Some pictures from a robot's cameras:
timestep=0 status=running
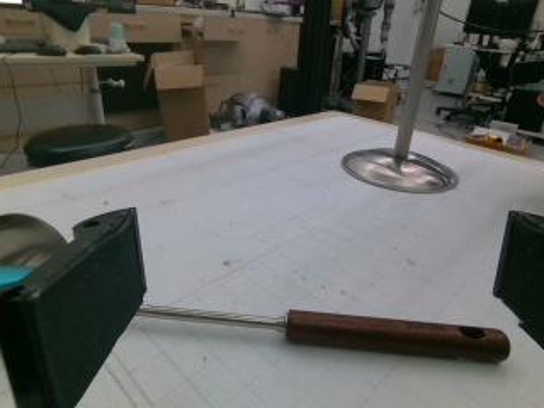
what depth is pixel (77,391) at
roughly 6.5 centimeters
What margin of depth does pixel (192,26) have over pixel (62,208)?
roughly 227.4 centimeters
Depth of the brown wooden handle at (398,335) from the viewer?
roughly 20.5 centimeters
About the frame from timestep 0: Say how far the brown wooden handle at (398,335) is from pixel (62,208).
roughly 30.8 centimeters
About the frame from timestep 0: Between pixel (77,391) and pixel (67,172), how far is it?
roughly 41.3 centimeters
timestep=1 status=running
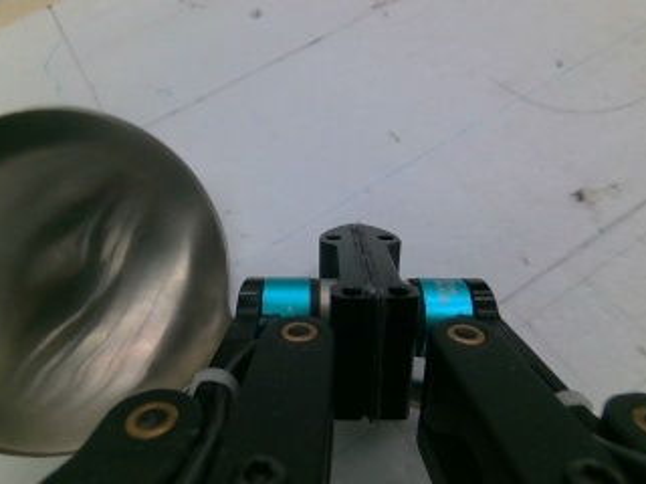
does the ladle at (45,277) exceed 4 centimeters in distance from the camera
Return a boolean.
true
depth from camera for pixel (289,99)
roughly 16.2 centimeters
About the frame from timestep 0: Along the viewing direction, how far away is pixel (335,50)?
roughly 380.9 centimeters
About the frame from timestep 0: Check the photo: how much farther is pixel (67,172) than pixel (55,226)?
roughly 10.5 centimeters
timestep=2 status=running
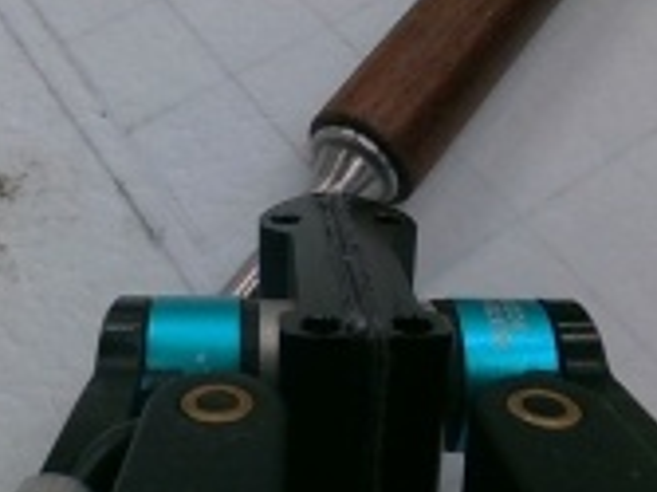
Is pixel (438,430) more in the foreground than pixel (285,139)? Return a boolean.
true
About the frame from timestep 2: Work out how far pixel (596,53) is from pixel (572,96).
roughly 1.0 centimeters
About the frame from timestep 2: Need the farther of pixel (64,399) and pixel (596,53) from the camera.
pixel (596,53)
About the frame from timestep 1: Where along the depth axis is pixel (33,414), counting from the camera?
roughly 8.3 centimeters
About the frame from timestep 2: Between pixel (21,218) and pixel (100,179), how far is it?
roughly 1.3 centimeters
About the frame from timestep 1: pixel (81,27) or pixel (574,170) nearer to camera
pixel (574,170)
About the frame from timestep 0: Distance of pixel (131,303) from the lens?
roughly 8.7 centimeters
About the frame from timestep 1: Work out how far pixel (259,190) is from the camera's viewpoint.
roughly 14.0 centimeters
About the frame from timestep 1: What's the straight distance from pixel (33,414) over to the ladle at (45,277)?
roughly 2.7 centimeters
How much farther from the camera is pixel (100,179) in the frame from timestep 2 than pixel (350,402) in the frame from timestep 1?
5.1 centimeters
